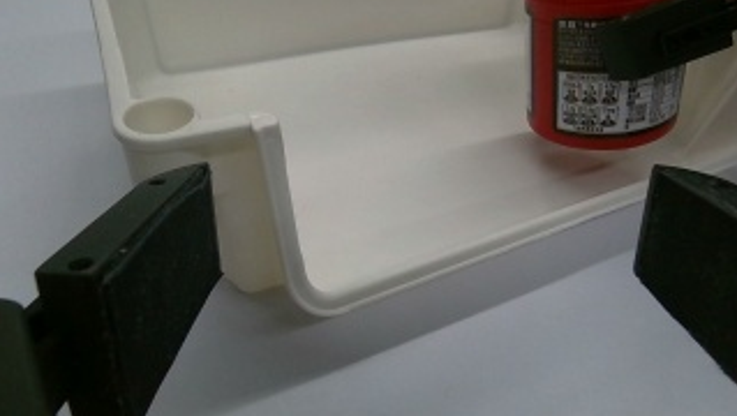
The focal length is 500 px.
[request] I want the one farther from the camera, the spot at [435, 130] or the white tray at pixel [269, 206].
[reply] spot at [435, 130]
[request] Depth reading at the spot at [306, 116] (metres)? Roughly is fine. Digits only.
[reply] 0.26
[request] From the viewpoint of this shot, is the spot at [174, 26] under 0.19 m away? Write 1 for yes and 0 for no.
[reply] 0
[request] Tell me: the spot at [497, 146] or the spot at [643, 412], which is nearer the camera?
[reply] spot at [643, 412]
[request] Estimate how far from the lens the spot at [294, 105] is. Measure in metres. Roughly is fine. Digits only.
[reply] 0.27
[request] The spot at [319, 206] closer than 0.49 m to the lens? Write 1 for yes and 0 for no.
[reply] 1
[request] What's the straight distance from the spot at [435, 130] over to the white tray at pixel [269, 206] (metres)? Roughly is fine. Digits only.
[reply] 0.15
